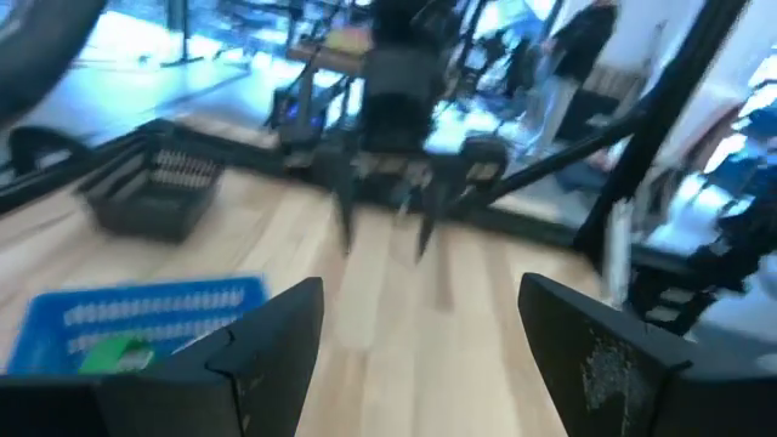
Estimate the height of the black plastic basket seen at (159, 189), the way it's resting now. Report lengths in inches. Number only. 1.9
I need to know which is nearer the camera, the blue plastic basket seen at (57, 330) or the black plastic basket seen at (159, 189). blue plastic basket
